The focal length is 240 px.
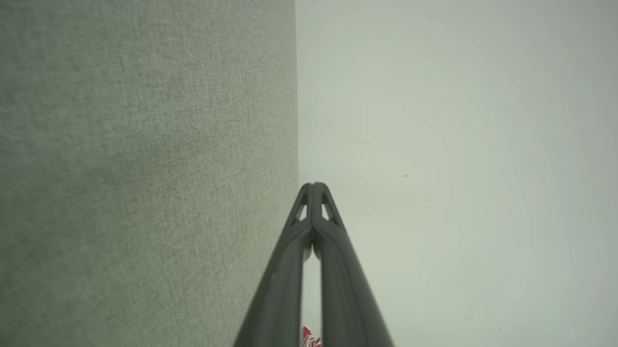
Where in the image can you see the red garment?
(307, 338)

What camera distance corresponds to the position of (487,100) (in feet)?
1.443

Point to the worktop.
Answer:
(144, 169)

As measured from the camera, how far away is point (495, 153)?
44.9 cm

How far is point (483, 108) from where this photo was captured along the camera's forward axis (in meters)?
0.443
